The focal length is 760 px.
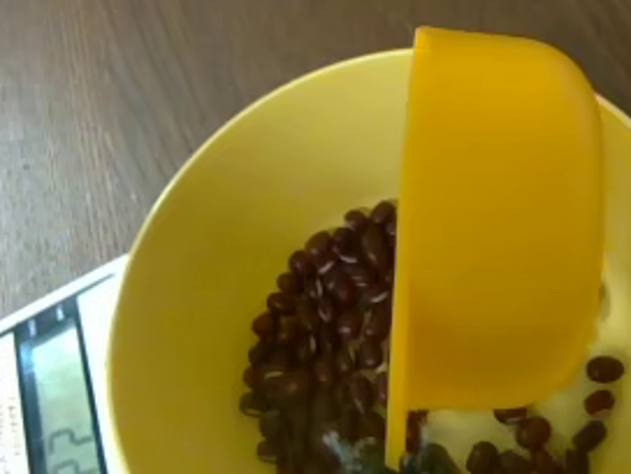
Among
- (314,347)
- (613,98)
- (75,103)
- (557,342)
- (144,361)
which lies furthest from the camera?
(75,103)

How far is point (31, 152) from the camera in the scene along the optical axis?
309mm

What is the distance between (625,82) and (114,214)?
187 mm

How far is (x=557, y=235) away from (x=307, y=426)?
9.2 centimetres

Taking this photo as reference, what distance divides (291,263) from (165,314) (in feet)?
0.115

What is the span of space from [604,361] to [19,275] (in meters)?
0.208

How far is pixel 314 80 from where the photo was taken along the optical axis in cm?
17.3

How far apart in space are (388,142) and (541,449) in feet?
0.260

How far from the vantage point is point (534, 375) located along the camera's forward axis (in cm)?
10.6

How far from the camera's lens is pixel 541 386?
107 mm

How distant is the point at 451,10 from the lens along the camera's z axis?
0.919ft

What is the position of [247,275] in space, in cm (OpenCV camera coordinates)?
(-1.6, 0.9, 18.5)

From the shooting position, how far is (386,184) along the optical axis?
0.191 metres

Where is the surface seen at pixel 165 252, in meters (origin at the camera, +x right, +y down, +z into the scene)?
(-0.032, 0.003, 0.172)

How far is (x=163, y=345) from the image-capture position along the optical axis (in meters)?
0.168

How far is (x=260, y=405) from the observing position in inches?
7.07

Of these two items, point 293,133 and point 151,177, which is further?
point 151,177

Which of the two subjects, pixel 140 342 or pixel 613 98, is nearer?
pixel 140 342

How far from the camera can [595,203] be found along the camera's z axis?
10.6 cm

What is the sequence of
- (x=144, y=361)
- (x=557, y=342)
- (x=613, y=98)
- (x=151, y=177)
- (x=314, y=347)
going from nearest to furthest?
(x=557, y=342), (x=144, y=361), (x=314, y=347), (x=613, y=98), (x=151, y=177)

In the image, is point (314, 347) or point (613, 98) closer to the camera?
point (314, 347)

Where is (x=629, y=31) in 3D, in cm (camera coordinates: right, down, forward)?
(11.1, -7.3, 25.3)

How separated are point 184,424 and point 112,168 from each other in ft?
0.500
